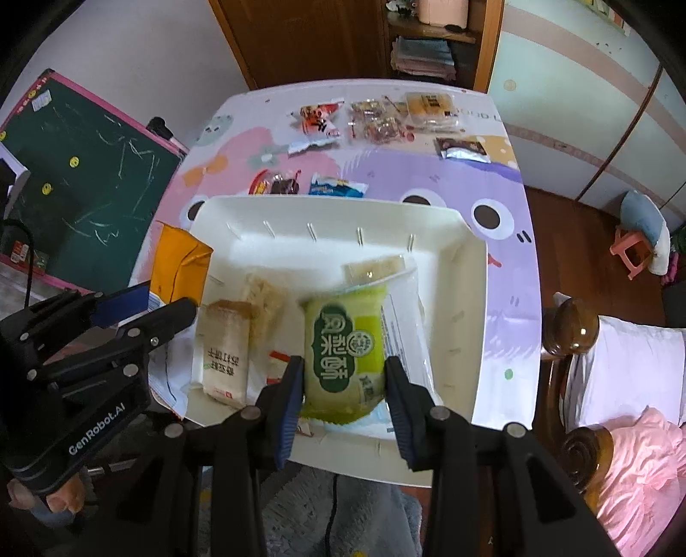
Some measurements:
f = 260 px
With the gripper opened to 0.05 m, will the green packet at pixel (344, 333) fit between the fingers?
Yep
From where this photo was taken, how far away is the green packet at pixel (344, 333)? No need to be exact. Tell me briefly.
0.12 m.
real length of the green packet at pixel (344, 333)? No need to be exact. Tell me briefly.
0.06 m end to end.
